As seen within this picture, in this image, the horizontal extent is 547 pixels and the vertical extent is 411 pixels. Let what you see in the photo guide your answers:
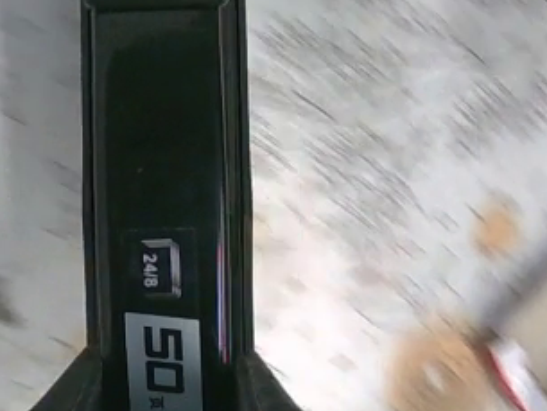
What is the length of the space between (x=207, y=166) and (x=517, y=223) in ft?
0.512

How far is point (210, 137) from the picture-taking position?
0.126m

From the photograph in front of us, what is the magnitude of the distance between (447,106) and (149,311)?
0.145m

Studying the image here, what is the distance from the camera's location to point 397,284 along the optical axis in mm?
230

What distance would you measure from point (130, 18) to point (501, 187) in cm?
15.9

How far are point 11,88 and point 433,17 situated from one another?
13.1 cm

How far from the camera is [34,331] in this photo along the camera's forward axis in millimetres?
182

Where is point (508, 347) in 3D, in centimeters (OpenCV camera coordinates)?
(7.7, 4.7, 23.6)

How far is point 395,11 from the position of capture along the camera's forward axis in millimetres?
226

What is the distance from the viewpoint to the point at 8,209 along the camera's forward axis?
0.586ft

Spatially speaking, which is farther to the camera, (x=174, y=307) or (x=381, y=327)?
(x=381, y=327)

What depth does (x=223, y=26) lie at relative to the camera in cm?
12.9

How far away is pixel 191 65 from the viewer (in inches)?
4.98

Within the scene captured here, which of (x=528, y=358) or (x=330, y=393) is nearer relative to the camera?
(x=330, y=393)

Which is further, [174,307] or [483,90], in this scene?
[483,90]

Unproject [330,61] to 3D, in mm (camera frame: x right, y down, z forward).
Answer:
(16, -42, 217)

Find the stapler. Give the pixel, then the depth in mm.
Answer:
[162, 198], 124 mm

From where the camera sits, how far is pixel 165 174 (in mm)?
124
